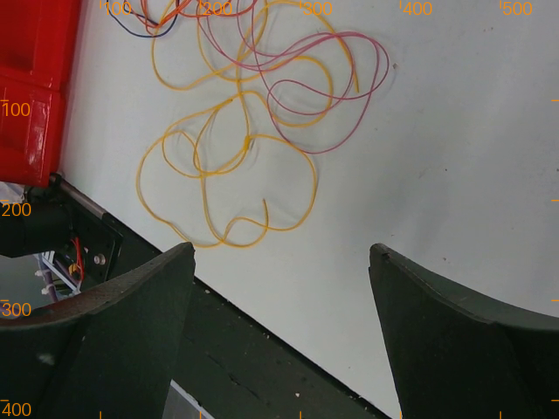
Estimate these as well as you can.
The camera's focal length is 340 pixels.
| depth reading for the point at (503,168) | 22.2 centimeters |
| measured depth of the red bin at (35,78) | 38.1 centimeters |
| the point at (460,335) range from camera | 7.3 centimeters |
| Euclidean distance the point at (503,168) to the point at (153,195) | 32.4 centimeters |
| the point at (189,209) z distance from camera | 35.0 centimeters |
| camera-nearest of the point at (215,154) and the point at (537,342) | the point at (537,342) |
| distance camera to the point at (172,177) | 35.7 centimeters |
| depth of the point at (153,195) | 37.3 centimeters |
